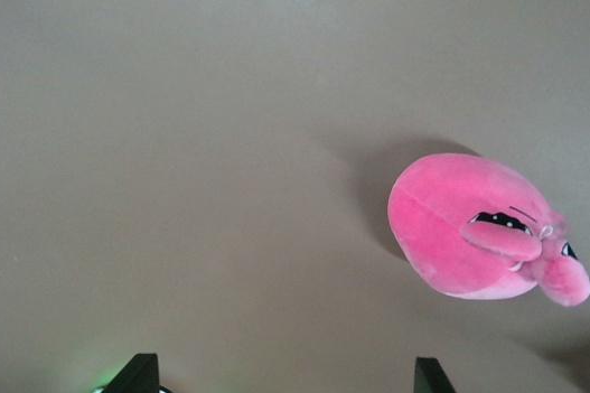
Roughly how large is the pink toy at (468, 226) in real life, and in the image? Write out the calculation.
Actual size ≈ 16.7 cm
Endpoints: (389, 221), (565, 233)
Size in pixels = sqrt((565 - 389)^2 + (233 - 221)^2) = 176 px
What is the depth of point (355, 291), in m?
0.57
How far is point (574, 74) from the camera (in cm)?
47.1
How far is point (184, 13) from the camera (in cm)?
49.6
